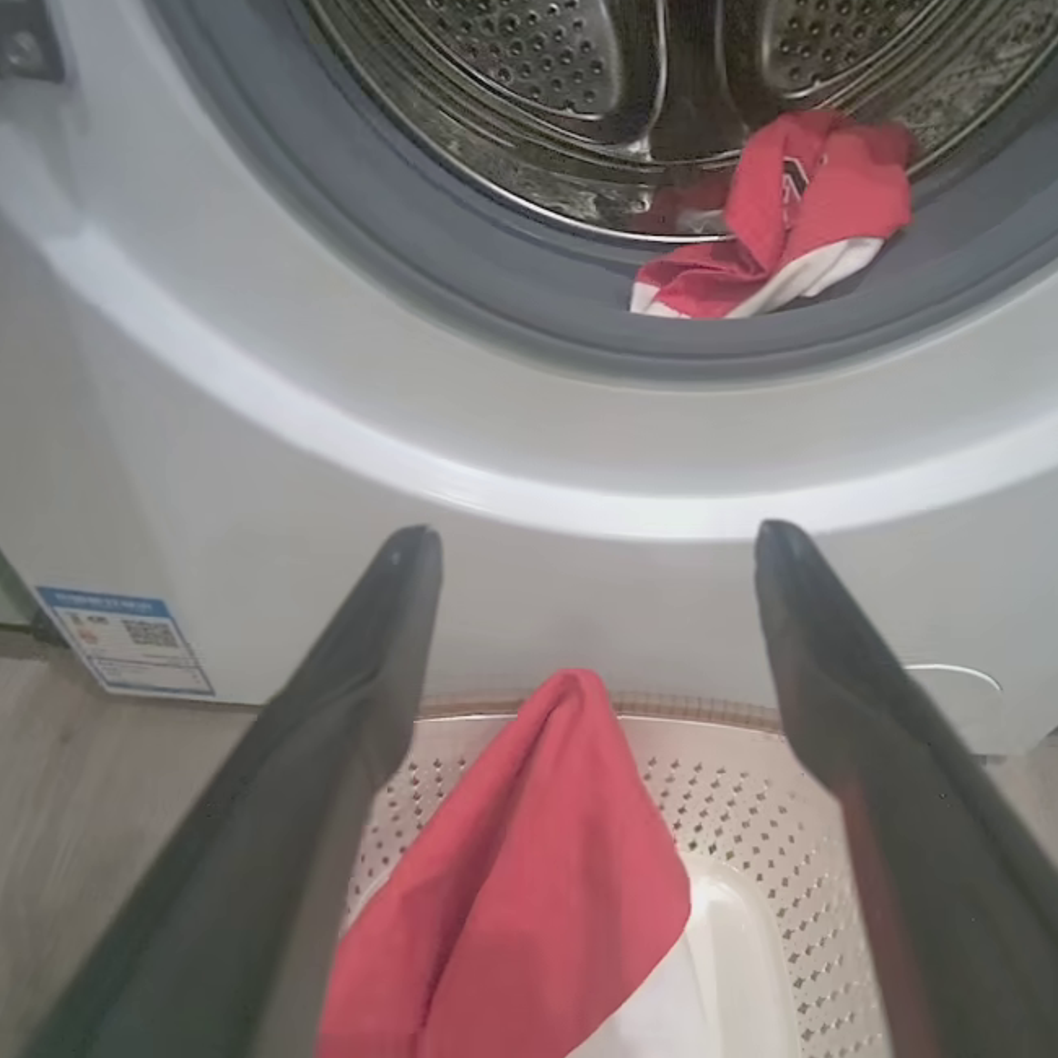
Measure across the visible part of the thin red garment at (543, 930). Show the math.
Physical size ≈ 12.5 cm
Edges: (417, 836), (629, 995)
Size in pixels = √((629 - 417)² + (995 - 836)²) = 265 px
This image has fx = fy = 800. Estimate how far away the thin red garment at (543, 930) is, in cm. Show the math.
Distance = focal length · physical size / size in pixels = 800 · 12.5 / 265 = 37.7 cm
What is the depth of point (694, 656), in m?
0.47
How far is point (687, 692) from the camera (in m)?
0.50
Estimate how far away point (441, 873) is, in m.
0.39
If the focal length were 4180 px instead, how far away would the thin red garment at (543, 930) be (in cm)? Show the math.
Distance = focal length · physical size / size in pixels = 4180 · 12.5 / 265 = 197.2 cm
